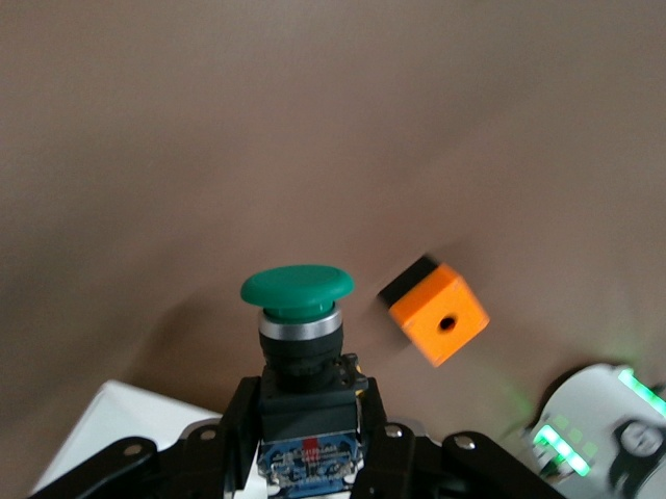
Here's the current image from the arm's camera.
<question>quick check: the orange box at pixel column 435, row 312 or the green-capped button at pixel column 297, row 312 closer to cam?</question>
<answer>green-capped button</answer>
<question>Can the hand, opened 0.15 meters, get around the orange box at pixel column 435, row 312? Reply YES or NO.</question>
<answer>YES</answer>
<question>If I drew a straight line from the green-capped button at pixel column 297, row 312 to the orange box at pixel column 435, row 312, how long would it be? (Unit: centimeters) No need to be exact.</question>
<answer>29</answer>
